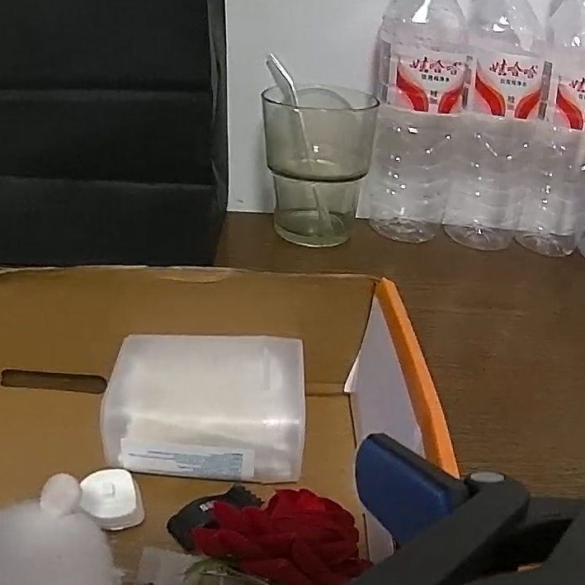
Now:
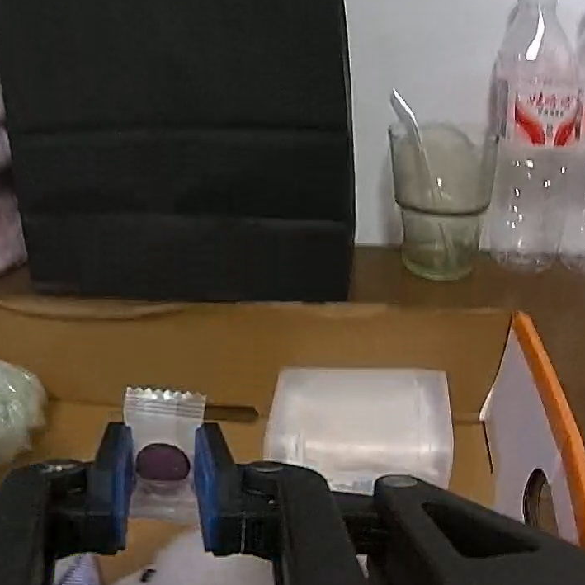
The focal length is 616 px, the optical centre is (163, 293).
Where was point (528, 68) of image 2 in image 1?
[413, 32]
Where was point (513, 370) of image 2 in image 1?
[377, 339]
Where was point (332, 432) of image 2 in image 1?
[173, 402]
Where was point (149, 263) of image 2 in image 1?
[9, 228]
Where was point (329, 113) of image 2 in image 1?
[192, 72]
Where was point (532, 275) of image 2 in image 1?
[413, 245]
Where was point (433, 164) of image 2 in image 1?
[309, 129]
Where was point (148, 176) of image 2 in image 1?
[7, 138]
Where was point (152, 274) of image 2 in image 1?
[12, 239]
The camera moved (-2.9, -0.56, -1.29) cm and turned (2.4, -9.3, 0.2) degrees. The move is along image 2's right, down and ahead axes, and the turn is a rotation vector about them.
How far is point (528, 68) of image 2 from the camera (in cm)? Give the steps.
In image 1: (413, 32)
Lens distortion: too large to triangulate
Depth by eye ≈ 36.1 cm
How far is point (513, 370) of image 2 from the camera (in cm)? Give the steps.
In image 1: (377, 339)
Lens distortion: too large to triangulate
Depth by eye ≈ 25.2 cm
